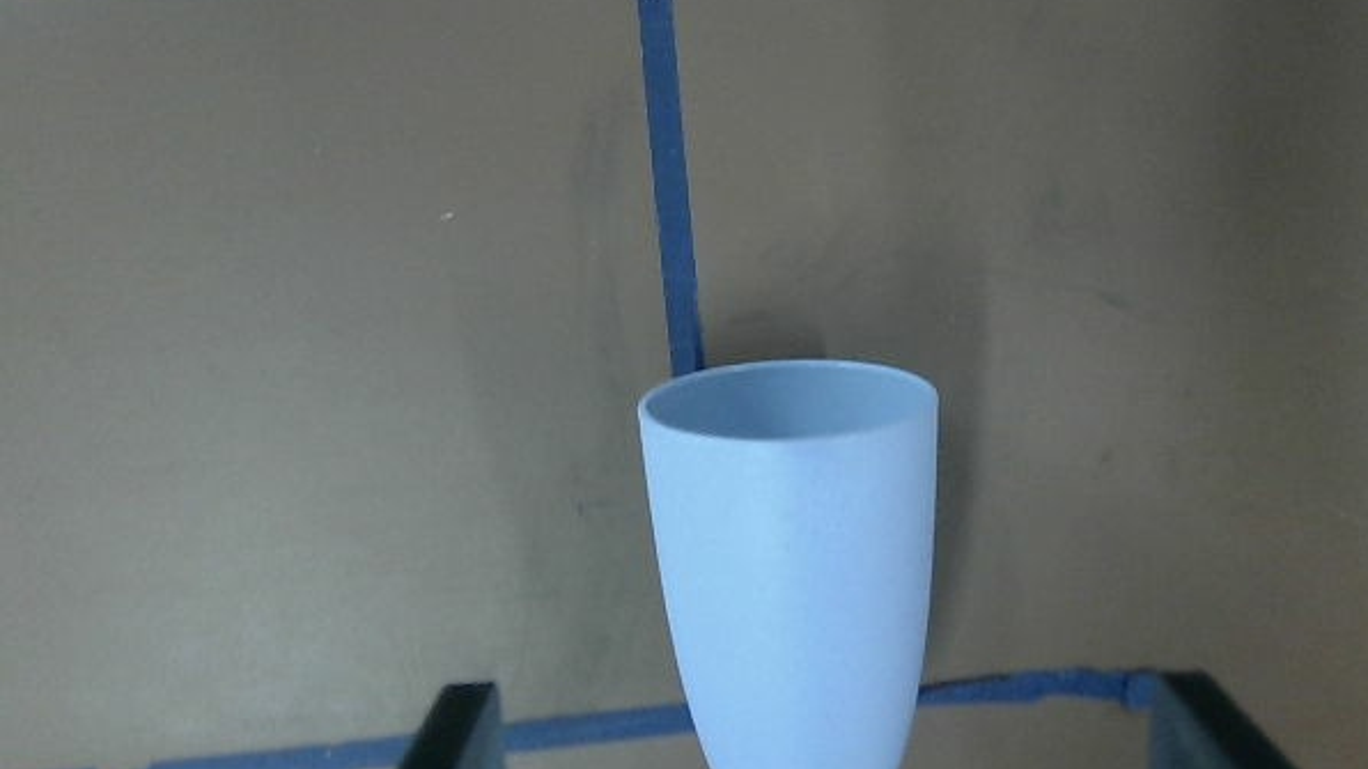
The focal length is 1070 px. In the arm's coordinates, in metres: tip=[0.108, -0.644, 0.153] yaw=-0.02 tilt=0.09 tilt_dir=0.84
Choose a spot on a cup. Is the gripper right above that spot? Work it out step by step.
Cup: at (788, 469)
Going straight down, the gripper lands at: (771, 554)
Error right in the image ≈ 0.005 m
Error up in the image ≈ 0.021 m
Image right, in the arm's axes = (cos(yaw), sin(yaw)) = (cos(-0.02), sin(-0.02)) = (1.000, -0.020)
Image up, in the arm's axes = (-sin(yaw), cos(yaw)) = (0.020, 1.000)
Move = error right · image right + error up · image up = 0.005 · (1.000, -0.020) + 0.021 · (0.020, 1.000) = (0.005, 0.021) m
Goal = tip + move = (0.108, -0.644) + (0.005, 0.021) = (0.113, -0.623) m
Distance to move = √(0.005² + 0.021²) = 0.022 m
Lined up (within 0.02 m)? 0.022 ≥ 0.02, so no
